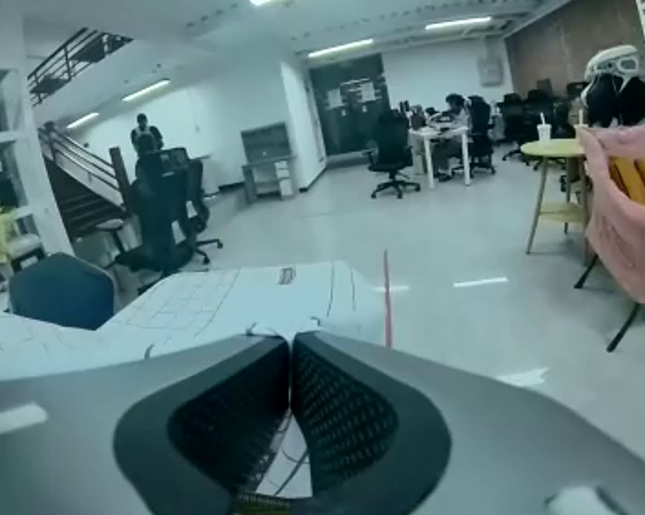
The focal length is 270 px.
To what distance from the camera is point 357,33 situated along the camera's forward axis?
3.85 meters

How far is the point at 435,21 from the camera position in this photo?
3.48 metres

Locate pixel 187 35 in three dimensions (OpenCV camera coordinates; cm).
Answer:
(-180.9, -292.9, 267.8)

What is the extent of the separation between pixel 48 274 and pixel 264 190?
419.2 centimetres

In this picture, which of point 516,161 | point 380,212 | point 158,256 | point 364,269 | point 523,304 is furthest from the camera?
point 516,161

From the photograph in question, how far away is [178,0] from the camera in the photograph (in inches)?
75.88

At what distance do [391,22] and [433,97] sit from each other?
161.2cm

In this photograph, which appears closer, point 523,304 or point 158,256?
point 523,304

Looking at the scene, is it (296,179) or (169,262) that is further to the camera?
(296,179)

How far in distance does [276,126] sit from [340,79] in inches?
69.00

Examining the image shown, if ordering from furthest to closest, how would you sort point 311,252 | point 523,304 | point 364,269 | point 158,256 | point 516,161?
point 516,161 → point 311,252 → point 364,269 → point 158,256 → point 523,304

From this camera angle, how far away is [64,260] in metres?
0.85

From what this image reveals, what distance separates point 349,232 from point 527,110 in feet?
11.78

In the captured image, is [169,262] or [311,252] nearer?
[169,262]

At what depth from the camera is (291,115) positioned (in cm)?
411.0

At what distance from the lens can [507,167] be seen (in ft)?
12.30

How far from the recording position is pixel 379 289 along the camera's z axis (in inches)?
71.27

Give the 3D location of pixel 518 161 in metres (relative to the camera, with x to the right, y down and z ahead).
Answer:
(3.256, -1.425, 3.901)

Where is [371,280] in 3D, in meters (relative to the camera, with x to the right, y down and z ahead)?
(0.337, 0.160, 1.921)

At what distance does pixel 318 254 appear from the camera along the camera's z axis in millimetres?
2416

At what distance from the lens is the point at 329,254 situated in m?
2.38

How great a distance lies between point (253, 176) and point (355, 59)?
301.2 centimetres

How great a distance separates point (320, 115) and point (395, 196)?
2743mm
